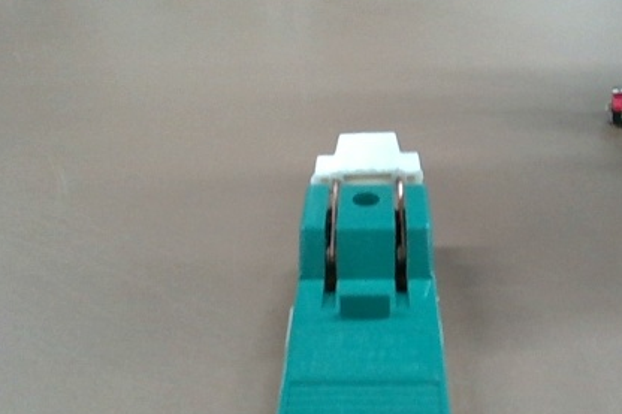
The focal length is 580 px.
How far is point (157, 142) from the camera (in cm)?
33.2
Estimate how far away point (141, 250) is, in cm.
24.7
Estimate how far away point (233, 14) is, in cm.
55.1
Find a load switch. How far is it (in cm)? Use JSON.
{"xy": [364, 362], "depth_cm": 15.6}
